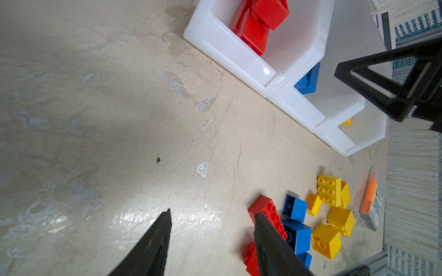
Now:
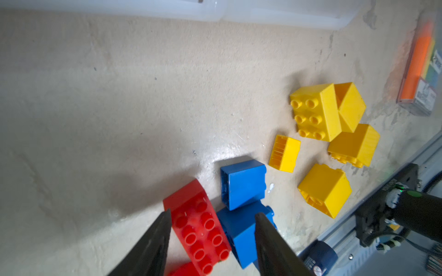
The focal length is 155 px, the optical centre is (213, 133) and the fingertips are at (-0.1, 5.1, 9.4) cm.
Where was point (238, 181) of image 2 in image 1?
[297, 204]
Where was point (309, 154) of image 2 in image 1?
[319, 215]
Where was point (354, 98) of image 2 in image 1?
[347, 190]
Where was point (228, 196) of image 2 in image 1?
[291, 210]
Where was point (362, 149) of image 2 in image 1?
[347, 223]
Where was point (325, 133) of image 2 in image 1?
[334, 201]
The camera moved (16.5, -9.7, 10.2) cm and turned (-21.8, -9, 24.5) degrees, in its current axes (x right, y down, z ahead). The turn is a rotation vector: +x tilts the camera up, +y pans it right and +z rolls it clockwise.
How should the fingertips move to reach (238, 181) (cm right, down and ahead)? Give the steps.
Same point in image 1: (297, 204)
Lens distortion: small
With the camera's turn undone = (297, 204) rotated by (21.8, 9, -24.5) degrees = (337, 99)
Parallax in x = 337 - 238 = 99 px
Pixels from centre = 337 - 213 = 124 px
Depth = (focal length * move right - pixels from centre * move ahead) / parallax = (155 * 16.5 - 124 * 10.2) / 99 = (2557.5 - 1264.8) / 99 = 1292.7 / 99 = 13.1 cm
Right of the camera ~ 2.2 cm
Down from the camera ~ 3.8 cm
Offset = (right, down, depth) - fingertips = (2.2, 3.8, 13.1) - (-0.1, 5.1, 9.4) = (2.3, -1.3, 3.7) cm
Is that point where the fingertips would close? no
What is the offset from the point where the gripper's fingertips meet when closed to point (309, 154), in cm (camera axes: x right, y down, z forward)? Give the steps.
Same point in image 1: (319, 215)
Lens distortion: small
With the camera's turn undone = (319, 215) rotated by (21.8, 9, -24.5) degrees = (364, 100)
Parallax in x = 364 - 309 = 55 px
Pixels from centre = 364 - 213 = 151 px
Depth = (focal length * move right - pixels from centre * move ahead) / parallax = (155 * 16.5 - 151 * 10.2) / 55 = (2557.5 - 1540.2) / 55 = 1017.3 / 55 = 18.5 cm
Right of the camera ~ 11.6 cm
Down from the camera ~ 2.4 cm
Offset = (right, down, depth) - fingertips = (11.6, 2.4, 18.5) - (-0.1, 5.1, 9.4) = (11.7, -2.7, 9.1) cm
Is that point where the fingertips would close? no
